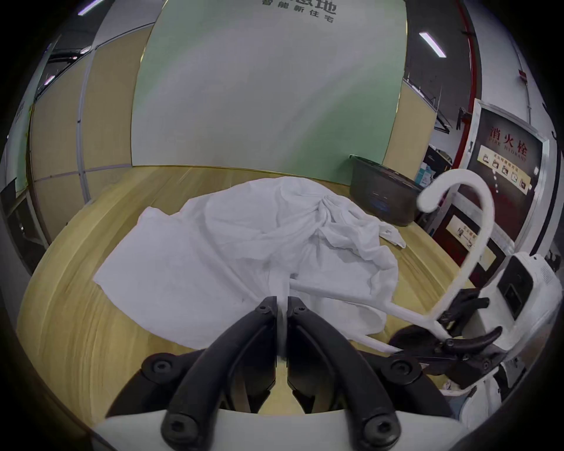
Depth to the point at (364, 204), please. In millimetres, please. 541
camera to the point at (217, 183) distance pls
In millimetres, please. 475
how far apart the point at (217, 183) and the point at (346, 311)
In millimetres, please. 466
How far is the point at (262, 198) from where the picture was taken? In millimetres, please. 417
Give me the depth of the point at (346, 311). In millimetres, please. 200
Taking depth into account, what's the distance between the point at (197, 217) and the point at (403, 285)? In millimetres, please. 426
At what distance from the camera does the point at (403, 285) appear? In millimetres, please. 267
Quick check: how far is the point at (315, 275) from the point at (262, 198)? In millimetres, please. 247
